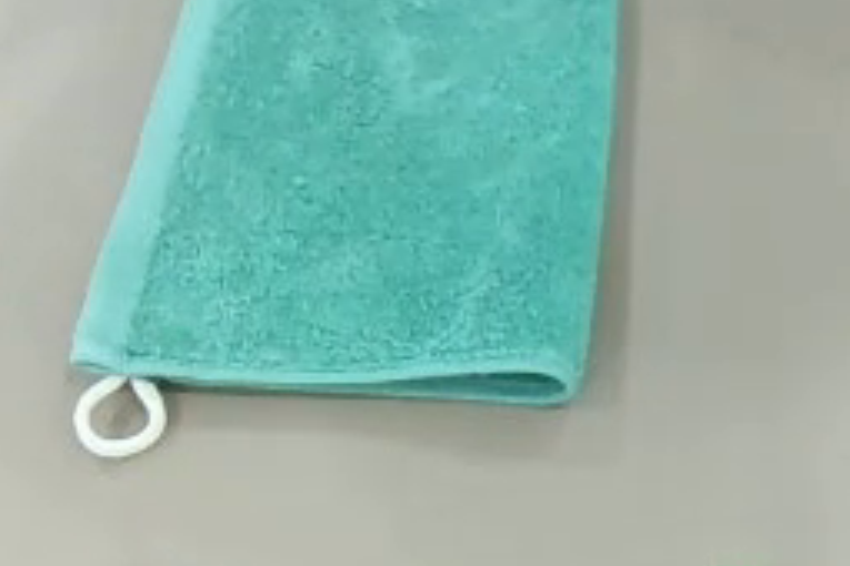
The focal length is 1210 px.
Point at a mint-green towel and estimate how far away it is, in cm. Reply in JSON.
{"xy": [365, 201], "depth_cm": 42.2}
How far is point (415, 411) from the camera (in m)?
0.385
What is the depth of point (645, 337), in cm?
39.1
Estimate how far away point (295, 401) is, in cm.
39.0
